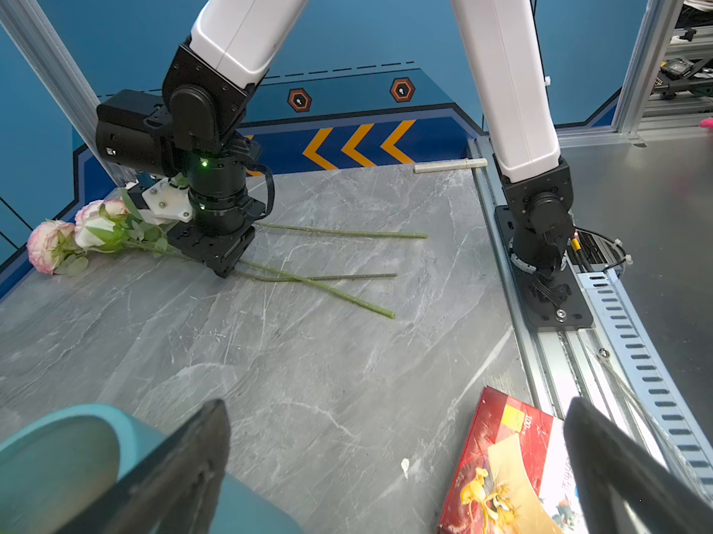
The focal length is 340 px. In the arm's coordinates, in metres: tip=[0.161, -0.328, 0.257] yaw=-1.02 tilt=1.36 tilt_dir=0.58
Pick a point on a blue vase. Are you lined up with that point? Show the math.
Blue vase: pixel (59, 463)
Spot straight below the gripper: below the image
Offset right in the image ≈ -0.146 m
Offset up in the image ≈ 0.012 m
Image right, in the arm's axes = (cos(yaw), sin(yaw)) = (cos(-1.02), sin(-1.02)) = (0.523, -0.852)
Image up, in the arm's axes = (-sin(yaw), cos(yaw)) = (0.852, 0.523)
Move = offset right × image right + offset up × image up = -0.146 × (0.523, -0.852) + 0.012 × (0.852, 0.523) = (-0.066, 0.131) m
New position = tip + move = (0.161, -0.328) + (-0.066, 0.131) = (0.095, -0.197) m
Length of the move = √((-0.066)² + 0.131²) = 0.147 m
Lined up (within 0.02 m)? 0.147 ≥ 0.02, so no
